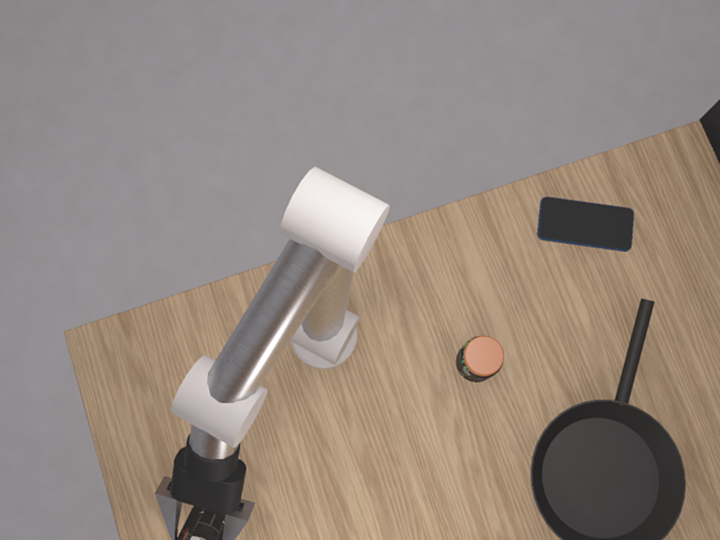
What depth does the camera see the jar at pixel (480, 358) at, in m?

1.28m

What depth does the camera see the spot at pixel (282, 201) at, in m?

2.28m

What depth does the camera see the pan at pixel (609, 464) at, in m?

1.34m

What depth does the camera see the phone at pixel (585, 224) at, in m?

1.42m

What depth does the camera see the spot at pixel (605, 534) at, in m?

1.32m

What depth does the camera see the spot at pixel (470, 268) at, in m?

1.42m

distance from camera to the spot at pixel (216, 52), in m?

2.37m

